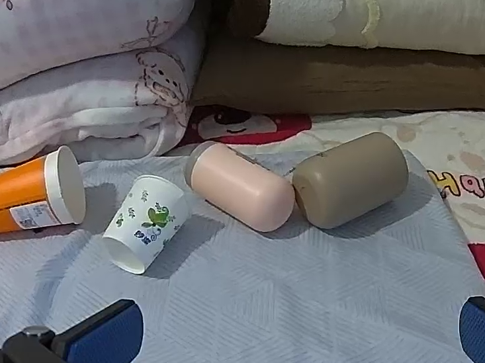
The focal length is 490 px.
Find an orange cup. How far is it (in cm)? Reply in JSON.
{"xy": [38, 194], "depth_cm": 45.8}
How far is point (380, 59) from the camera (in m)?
0.678
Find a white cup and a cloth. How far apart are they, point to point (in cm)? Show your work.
White cup: at (155, 208), depth ≈ 44.9 cm
Cloth: at (298, 331), depth ≈ 41.0 cm
Offset across the image ≈ 17.0 cm
Depth offset = 44.9 - 41.0 = 3.9 cm
Distance = sqrt(offset across the image^2 + depth offset^2) = sqrt(17.0^2 + 3.9^2) = 17.4 cm
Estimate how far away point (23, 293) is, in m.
0.415
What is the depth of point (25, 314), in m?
0.398
